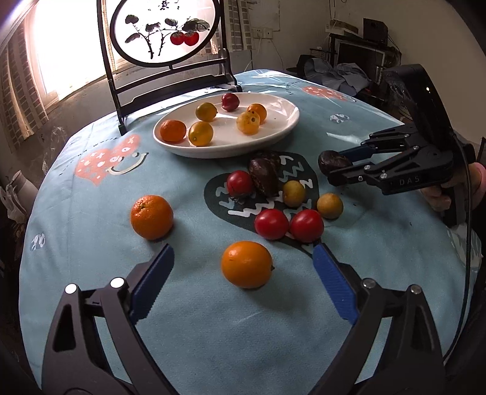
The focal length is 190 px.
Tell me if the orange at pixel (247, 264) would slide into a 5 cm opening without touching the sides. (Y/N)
Y.

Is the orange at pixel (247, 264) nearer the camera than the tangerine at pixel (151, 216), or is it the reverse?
orange

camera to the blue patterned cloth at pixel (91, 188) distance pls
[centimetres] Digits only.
22.3

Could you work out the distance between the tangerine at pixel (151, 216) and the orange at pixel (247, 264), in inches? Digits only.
3.9

